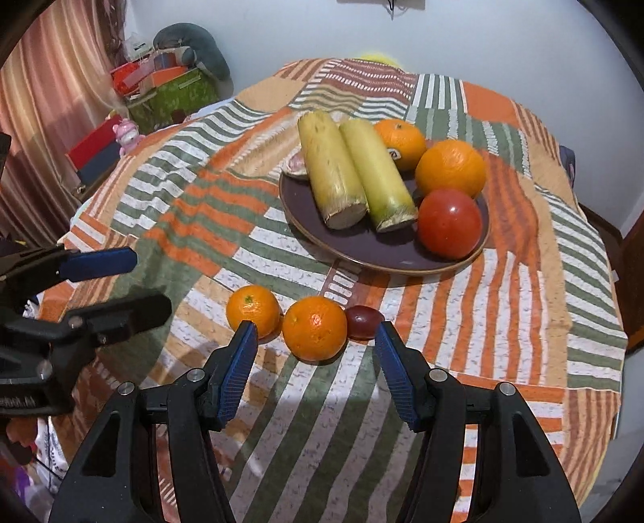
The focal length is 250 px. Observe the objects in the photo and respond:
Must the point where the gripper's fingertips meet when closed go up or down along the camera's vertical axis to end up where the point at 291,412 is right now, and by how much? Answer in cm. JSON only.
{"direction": "down", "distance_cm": 4.4}

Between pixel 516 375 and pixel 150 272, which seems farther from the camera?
pixel 150 272

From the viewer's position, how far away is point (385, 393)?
0.408 feet

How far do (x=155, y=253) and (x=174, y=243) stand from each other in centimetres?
2.1

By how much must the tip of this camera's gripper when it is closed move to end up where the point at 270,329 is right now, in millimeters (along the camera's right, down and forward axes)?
(-27, 0, 12)

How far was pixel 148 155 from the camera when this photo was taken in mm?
267

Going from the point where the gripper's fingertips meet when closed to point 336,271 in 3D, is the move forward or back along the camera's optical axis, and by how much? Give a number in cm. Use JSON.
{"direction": "forward", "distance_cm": 4.5}

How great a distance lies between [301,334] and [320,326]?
0.034 ft

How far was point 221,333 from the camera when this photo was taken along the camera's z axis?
0.150 meters

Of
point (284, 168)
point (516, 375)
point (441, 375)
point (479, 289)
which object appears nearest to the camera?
point (441, 375)

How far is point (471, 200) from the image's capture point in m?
0.141

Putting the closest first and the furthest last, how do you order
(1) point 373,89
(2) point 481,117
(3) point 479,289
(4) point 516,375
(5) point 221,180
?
(4) point 516,375 < (3) point 479,289 < (5) point 221,180 < (2) point 481,117 < (1) point 373,89

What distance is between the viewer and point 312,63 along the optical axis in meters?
0.405

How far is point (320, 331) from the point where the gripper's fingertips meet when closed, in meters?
0.007

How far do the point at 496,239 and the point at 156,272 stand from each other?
293mm

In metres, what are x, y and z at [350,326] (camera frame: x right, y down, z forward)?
(0.021, 0.035, 0.143)

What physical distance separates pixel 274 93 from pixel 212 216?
0.317m

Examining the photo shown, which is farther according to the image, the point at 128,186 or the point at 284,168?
the point at 128,186

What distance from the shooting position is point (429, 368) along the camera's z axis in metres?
0.080

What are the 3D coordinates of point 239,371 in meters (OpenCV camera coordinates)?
(-0.029, 0.041, 0.087)

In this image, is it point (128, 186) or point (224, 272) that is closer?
point (224, 272)

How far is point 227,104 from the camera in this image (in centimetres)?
32.4

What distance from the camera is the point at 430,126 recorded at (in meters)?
0.301

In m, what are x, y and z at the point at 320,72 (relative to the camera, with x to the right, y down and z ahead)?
(0.011, -0.393, 0.390)

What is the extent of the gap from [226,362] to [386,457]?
0.102 m

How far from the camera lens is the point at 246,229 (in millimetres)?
202

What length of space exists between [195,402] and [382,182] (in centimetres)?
17.3
